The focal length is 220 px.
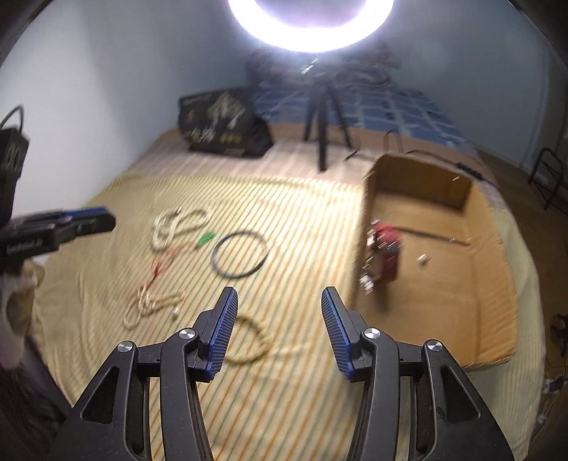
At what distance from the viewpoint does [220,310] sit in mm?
93

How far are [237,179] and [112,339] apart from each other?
12.78 inches

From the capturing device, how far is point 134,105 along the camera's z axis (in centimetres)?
46.5

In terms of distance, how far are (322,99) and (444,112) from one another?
4.900ft

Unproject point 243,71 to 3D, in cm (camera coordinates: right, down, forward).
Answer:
(-19.4, -88.3, 91.6)

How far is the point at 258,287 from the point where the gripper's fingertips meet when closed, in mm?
109

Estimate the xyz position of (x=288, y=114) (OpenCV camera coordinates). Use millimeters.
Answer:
(28, -393, 629)

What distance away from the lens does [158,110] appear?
562 mm

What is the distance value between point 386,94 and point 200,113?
37.12 inches

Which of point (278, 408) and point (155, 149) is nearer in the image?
point (278, 408)

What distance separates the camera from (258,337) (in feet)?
0.65

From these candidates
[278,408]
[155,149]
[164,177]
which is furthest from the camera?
[155,149]

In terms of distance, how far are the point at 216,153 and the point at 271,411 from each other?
0.49m

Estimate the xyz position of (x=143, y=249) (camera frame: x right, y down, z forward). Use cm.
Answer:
(-21.3, 2.1, 29.4)

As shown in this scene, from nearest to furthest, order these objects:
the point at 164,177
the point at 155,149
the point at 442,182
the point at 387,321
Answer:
the point at 387,321 → the point at 442,182 → the point at 164,177 → the point at 155,149

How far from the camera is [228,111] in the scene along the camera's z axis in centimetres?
38.3

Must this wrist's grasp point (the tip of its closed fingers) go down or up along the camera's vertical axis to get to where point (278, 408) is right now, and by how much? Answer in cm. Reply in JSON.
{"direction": "down", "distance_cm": 11.6}

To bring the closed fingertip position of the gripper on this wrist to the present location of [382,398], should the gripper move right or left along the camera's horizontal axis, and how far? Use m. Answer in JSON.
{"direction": "right", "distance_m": 0.028}

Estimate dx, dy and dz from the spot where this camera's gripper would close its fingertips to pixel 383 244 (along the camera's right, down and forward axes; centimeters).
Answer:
(9.3, -2.9, 5.2)

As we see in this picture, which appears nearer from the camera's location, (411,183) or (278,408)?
(278,408)

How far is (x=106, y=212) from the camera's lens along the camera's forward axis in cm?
15.6

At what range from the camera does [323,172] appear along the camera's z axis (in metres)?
0.37

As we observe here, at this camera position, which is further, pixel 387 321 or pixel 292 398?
pixel 387 321

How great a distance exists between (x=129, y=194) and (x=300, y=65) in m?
0.98

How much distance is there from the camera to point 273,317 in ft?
0.68

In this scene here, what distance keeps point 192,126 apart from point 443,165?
579 mm

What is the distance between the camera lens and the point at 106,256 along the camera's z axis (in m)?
0.29
